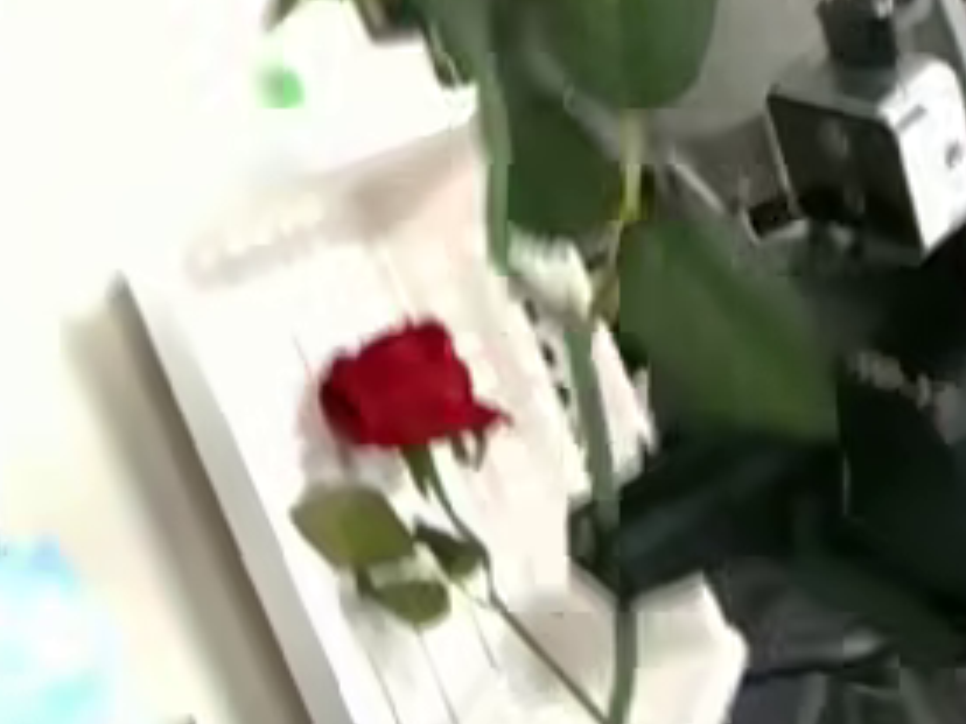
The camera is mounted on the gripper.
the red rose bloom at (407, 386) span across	2.9 inches
